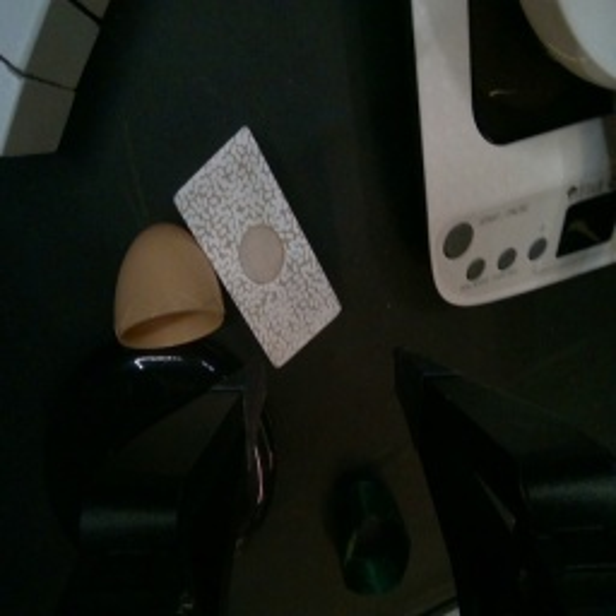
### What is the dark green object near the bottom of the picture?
A shiny, roughly cylindrical item

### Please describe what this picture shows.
A dark surface viewed from between two black gripper fingers holds a tan dome-shaped object, a pale patterned rectangle, a dark green object, a glossy black object and part of a white device with buttons.

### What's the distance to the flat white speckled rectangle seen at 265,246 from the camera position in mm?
~166 millimeters

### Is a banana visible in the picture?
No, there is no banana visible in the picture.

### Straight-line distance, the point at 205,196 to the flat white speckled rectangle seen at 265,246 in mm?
~30 millimeters

